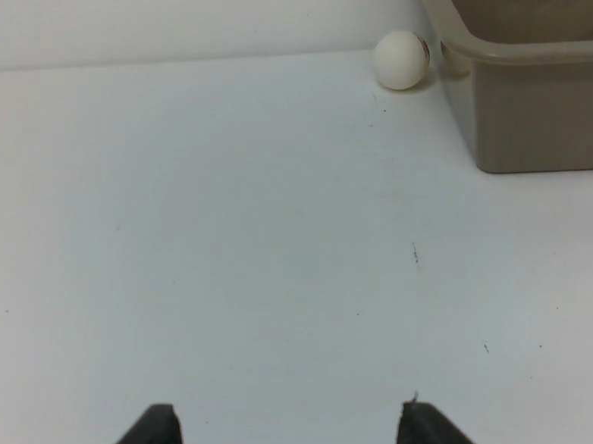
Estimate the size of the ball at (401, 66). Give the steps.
True span ~ 4.2 cm
Edge pixels: (401, 30), (401, 90)
Apparent span = 90 - 30 = 60 px
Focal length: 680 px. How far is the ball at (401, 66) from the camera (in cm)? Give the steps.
Distance from the camera = focal length * true span / apparent span = 680 * 4.2 / 60 = 47.6 cm
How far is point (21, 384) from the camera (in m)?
0.32
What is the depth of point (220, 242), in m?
0.39
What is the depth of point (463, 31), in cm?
37.3
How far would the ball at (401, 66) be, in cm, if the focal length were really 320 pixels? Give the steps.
Distance from the camera = focal length * true span / apparent span = 320 * 4.2 / 60 = 22.4 cm
